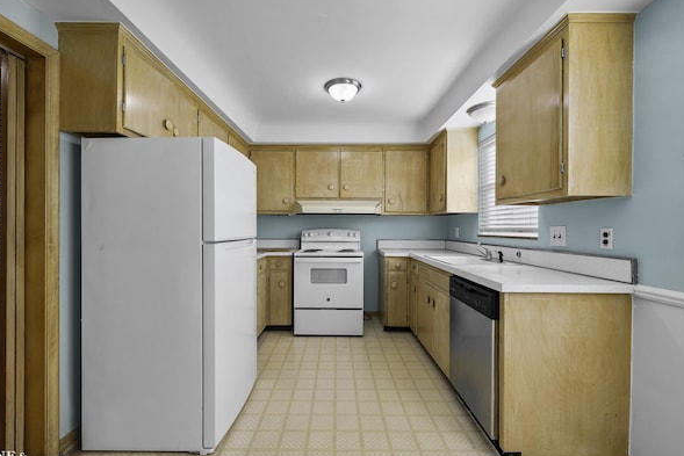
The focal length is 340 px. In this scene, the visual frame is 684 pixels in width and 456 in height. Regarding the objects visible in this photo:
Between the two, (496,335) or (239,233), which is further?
(239,233)

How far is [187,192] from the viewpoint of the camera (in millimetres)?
1700

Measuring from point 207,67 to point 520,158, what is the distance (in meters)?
2.32

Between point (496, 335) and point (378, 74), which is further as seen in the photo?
point (378, 74)

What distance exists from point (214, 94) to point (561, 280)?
2752 millimetres

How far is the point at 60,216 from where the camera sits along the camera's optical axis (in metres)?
1.70

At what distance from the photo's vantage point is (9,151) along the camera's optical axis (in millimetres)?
1596

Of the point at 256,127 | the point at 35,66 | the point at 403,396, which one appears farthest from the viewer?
the point at 256,127

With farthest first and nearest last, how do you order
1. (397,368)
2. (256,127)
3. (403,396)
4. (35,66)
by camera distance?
1. (256,127)
2. (397,368)
3. (403,396)
4. (35,66)

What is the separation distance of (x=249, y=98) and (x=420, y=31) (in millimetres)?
1785

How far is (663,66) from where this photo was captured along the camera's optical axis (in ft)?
5.00

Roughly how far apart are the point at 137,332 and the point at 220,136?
200cm

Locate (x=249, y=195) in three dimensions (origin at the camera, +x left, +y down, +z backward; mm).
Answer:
(626, -218, -2269)

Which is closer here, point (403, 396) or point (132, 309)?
point (132, 309)

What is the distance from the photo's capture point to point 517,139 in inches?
82.1

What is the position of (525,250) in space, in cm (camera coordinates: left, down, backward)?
(-135, 16, -252)

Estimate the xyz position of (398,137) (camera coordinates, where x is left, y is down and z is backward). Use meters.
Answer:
(-0.67, -1.07, -4.04)

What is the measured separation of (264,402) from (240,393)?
270 millimetres

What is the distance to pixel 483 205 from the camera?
11.4 ft

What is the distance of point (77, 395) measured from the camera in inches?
70.5

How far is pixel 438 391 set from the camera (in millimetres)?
2439

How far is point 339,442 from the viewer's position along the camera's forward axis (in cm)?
185

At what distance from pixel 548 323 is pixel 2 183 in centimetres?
272
